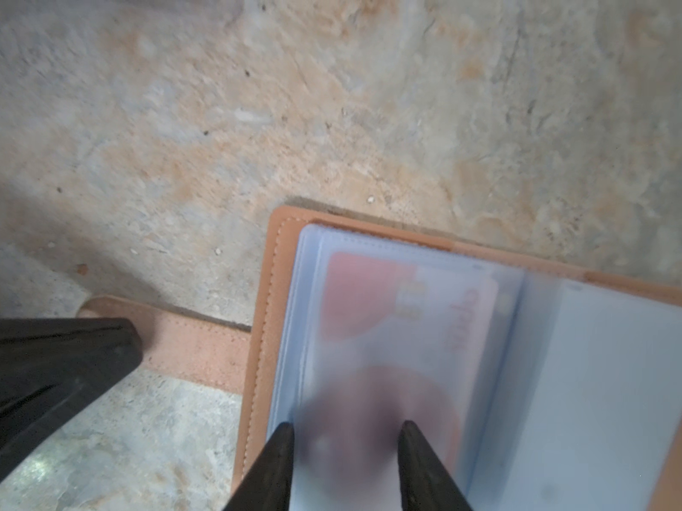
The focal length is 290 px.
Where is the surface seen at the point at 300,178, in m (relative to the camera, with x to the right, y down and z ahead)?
(-0.013, -0.023, 0.096)

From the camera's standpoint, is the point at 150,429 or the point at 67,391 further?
the point at 150,429

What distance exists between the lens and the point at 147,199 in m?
0.10

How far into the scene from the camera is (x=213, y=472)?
103mm

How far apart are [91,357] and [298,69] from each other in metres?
0.10

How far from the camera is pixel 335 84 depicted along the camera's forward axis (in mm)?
94

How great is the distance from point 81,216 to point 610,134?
0.576ft

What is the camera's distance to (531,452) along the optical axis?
0.312ft

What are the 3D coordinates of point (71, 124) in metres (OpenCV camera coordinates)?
(-0.086, -0.039, 0.095)

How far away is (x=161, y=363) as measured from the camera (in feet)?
0.33

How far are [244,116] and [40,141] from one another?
66 mm

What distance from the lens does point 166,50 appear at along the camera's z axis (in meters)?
0.09

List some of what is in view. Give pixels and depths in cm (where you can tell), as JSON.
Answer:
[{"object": "worktop", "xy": [345, 110], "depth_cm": 9.4}, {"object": "clear sleeves", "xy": [611, 375]}, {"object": "card holder", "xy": [266, 300], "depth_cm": 9.7}]

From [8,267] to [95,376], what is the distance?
52mm

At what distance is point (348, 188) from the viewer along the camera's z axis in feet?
0.32

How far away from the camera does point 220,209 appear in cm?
9.7
